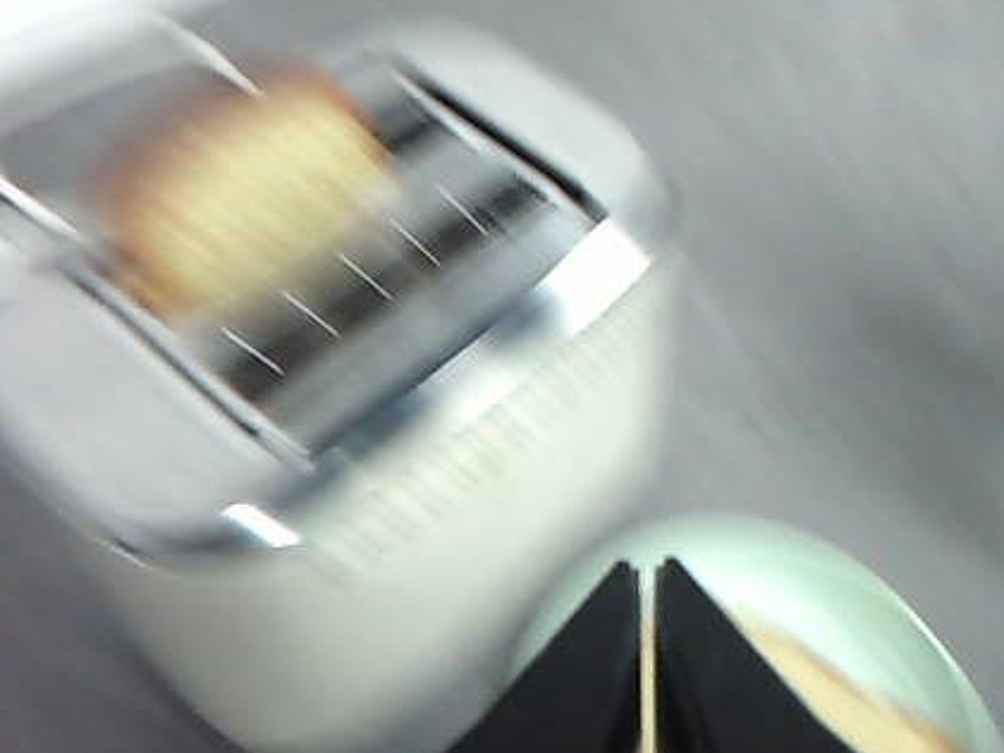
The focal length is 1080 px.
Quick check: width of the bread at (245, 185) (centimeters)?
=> Maybe 6.8cm.
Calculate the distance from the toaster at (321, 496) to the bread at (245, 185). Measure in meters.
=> roughly 0.122m
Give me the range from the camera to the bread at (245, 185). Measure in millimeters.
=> It's 388mm away.
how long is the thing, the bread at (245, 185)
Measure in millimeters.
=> 102mm, roughly.
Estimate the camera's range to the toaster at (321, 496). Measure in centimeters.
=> Roughly 34.0cm.
